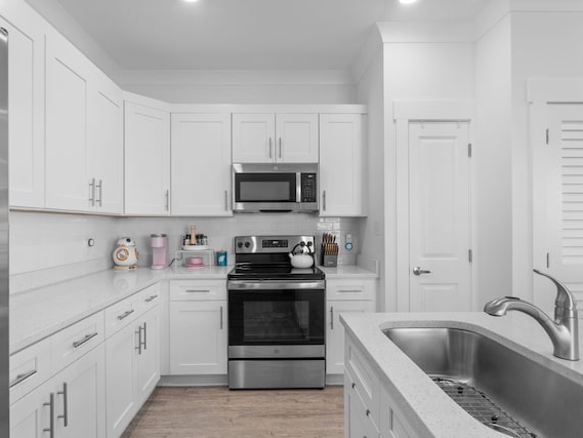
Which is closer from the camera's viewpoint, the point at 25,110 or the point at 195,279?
the point at 25,110

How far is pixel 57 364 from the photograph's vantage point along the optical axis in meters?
1.49

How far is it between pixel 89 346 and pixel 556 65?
3084 millimetres

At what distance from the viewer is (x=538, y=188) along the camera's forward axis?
250cm

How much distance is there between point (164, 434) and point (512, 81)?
3037 millimetres

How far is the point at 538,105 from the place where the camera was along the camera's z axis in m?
2.50

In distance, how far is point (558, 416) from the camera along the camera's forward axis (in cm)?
105

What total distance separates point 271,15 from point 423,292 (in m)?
2.25

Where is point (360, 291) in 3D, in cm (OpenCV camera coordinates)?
(53, 57, 313)

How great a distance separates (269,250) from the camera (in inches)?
144

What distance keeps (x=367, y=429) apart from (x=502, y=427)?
1.26 feet

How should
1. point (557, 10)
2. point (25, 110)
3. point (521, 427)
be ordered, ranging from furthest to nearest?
point (557, 10) > point (25, 110) > point (521, 427)

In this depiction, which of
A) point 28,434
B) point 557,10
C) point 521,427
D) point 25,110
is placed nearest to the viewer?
point 521,427

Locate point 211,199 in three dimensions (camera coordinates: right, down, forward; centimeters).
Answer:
(-69, -17, 340)

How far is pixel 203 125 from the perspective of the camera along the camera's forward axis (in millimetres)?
3380

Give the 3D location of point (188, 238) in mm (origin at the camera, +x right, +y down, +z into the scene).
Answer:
(-941, 176, 3576)

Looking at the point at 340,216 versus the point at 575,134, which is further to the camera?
the point at 340,216

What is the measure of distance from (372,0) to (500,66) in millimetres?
932

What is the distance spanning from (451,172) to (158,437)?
2.62 metres

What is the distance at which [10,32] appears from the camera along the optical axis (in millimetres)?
1576

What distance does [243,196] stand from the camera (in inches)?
133

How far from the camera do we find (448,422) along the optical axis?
76 cm

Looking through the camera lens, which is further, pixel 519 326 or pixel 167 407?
pixel 167 407
